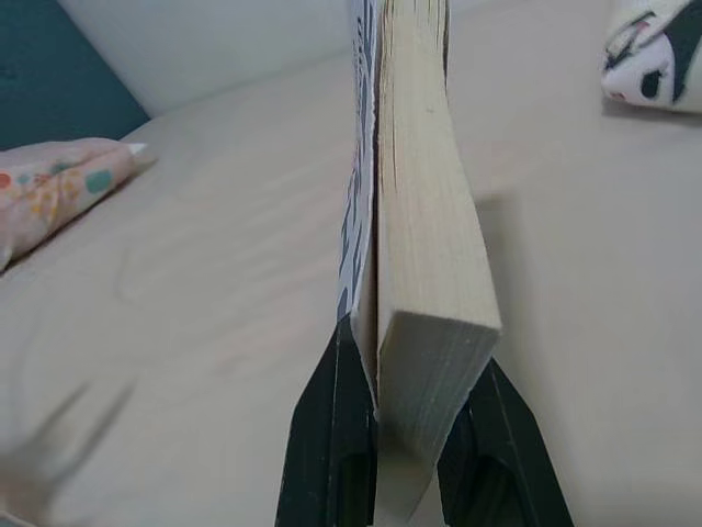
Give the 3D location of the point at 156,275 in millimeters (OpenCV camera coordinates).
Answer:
(-207, 16, 465)

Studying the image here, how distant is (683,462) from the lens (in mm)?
147

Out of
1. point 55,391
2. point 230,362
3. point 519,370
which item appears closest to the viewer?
point 519,370

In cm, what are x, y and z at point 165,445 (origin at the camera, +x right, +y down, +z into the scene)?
(-11.2, 11.0, 26.2)

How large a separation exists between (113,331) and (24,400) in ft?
0.276

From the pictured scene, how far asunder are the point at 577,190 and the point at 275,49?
81.0cm

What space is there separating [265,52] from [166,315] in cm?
73.7

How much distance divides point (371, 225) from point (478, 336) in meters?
0.031

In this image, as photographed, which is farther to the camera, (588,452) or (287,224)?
(287,224)

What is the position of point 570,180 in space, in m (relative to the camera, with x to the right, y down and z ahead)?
(0.147, -0.053, 0.300)

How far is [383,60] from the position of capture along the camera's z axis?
11.1 cm

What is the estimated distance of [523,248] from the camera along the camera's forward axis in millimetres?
259

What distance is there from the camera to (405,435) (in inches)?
2.86

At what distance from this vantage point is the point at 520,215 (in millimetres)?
289

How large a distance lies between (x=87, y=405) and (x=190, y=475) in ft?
0.469

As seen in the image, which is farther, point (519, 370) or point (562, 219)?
point (562, 219)

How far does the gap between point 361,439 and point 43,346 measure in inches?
19.41

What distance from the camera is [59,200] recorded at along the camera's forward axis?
0.752 metres

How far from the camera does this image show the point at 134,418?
29.3cm

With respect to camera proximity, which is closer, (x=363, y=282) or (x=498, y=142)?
(x=363, y=282)

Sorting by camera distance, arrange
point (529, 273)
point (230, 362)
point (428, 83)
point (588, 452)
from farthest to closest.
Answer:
1. point (230, 362)
2. point (529, 273)
3. point (588, 452)
4. point (428, 83)

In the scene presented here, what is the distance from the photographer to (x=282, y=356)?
0.281 m

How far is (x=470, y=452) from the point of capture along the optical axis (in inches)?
2.58
